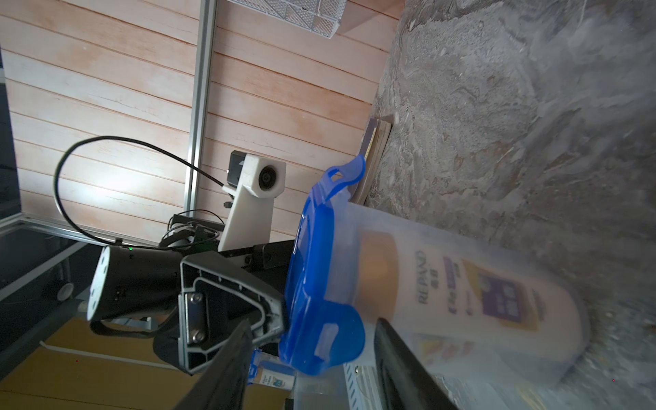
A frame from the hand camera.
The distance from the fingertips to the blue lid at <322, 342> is 0.6 centimeters.
